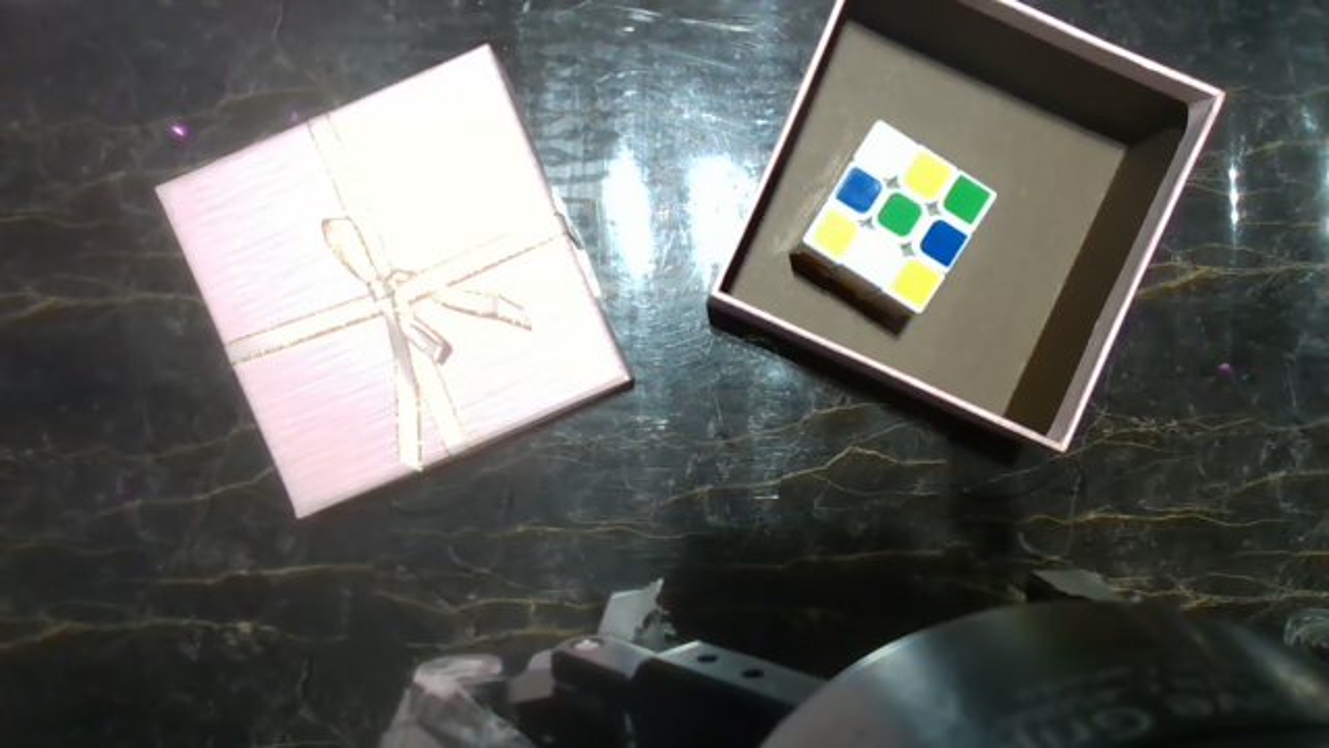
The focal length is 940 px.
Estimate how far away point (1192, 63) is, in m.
0.418
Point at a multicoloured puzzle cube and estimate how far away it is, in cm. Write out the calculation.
Location: (902, 215)
Endpoints: (836, 187), (954, 261)
Apparent span = √((954 - 836)² + (261 - 187)²) = 139 px
True span ≈ 5.4 cm
Depth = focal length · true span / apparent span = 940 · 5.4 / 139 = 36.5 cm
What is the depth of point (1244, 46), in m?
0.418
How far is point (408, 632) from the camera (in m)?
0.427
